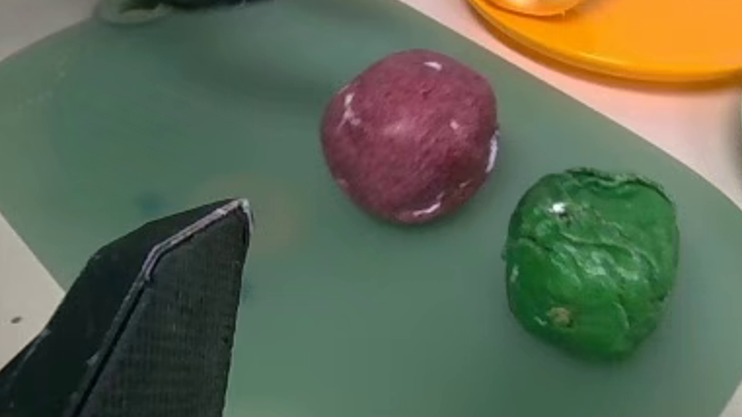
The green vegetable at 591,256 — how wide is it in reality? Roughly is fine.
Approximately 5 centimetres

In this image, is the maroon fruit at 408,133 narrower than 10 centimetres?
Yes

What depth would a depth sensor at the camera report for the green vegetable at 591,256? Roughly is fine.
Approximately 22 centimetres

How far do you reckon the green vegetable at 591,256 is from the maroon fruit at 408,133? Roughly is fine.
Approximately 8 centimetres

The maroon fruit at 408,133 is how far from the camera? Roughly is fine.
Approximately 26 centimetres

